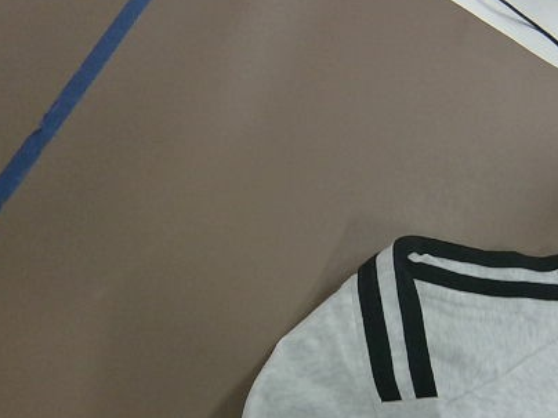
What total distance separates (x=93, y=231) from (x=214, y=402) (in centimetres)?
10.7

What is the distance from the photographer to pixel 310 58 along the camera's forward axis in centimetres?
42.6

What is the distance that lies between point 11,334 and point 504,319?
27.6 cm

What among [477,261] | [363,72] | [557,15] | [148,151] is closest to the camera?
[148,151]

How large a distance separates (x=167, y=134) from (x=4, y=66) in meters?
0.09

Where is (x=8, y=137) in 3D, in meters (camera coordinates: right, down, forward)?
(-0.138, -0.036, 0.341)

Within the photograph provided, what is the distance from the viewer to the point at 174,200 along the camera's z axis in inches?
14.03

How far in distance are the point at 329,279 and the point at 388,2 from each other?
0.22 meters

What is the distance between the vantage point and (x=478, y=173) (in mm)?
435

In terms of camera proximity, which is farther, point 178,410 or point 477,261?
point 477,261

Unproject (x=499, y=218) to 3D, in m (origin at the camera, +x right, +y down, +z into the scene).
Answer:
(0.148, 0.006, 0.425)

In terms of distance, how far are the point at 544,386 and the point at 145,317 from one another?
23.8cm

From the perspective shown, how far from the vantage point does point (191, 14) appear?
40.9 centimetres

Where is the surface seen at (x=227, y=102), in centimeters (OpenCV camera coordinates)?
(-3.1, -6.3, 39.2)

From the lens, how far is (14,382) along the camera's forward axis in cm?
29.5

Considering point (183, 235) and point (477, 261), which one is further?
point (477, 261)

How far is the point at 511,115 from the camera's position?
46.5cm

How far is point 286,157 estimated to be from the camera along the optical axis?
390 mm

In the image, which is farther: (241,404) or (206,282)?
(206,282)

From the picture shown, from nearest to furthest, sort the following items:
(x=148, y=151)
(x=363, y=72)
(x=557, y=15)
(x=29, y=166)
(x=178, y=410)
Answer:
(x=178, y=410) → (x=29, y=166) → (x=148, y=151) → (x=363, y=72) → (x=557, y=15)

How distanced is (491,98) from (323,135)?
144 millimetres

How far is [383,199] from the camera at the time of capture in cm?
40.1

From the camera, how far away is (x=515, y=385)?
369 millimetres
